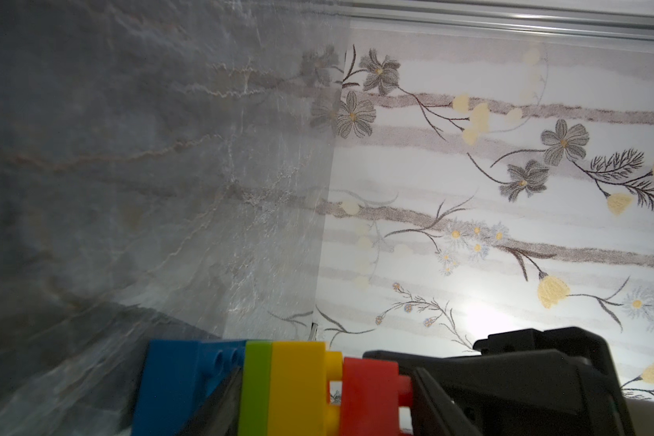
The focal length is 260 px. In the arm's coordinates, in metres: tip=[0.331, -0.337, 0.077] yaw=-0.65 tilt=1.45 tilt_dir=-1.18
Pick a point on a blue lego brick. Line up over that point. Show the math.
Blue lego brick: at (187, 367)
Spot straight below the gripper: (324, 382)
Error right in the image ≈ -0.002 m
Error up in the image ≈ 0.006 m
Image right, in the arm's axes = (cos(yaw), sin(yaw)) = (cos(-0.65), sin(-0.65)) = (0.796, -0.605)
Image up, in the arm's axes = (-sin(yaw), cos(yaw)) = (0.605, 0.796)
Move = error right * image right + error up * image up = -0.002 * (0.796, -0.605) + 0.006 * (0.605, 0.796) = (0.002, 0.006) m
Target = tip + move = (0.331, -0.337) + (0.002, 0.006) = (0.333, -0.331) m
Distance to move = sqrt(0.002^2 + 0.006^2) = 0.006 m
Already lined up (within 0.02 m)? 0.006 < 0.02, so yes
